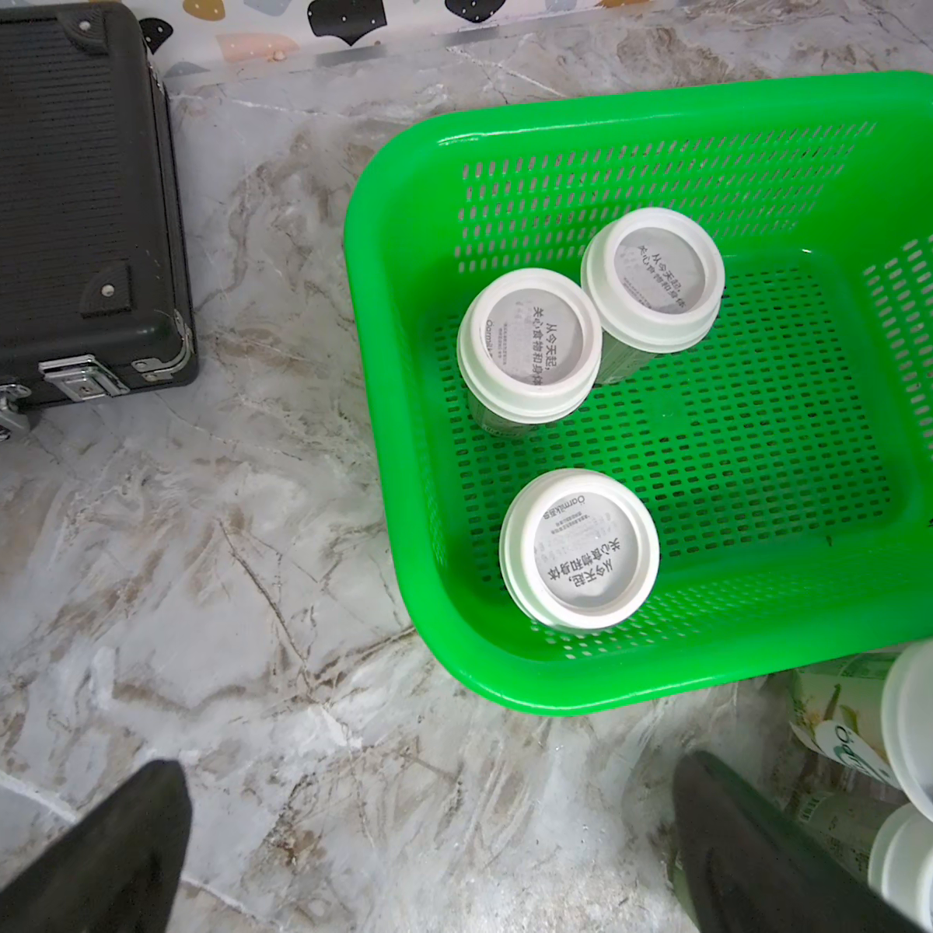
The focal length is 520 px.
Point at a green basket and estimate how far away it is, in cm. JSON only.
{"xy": [860, 455], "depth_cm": 33.3}
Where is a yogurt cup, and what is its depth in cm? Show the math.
Pixel: (580, 546)
Edges: (499, 550), (658, 550)
Apparent size = 658 - 499 = 159 px
True size ≈ 7.2 cm
Distance from the camera = focal length · true size / apparent size = 520 · 7.2 / 159 = 23.5 cm
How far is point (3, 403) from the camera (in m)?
0.269
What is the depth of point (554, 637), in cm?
24.1
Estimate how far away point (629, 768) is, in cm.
29.0
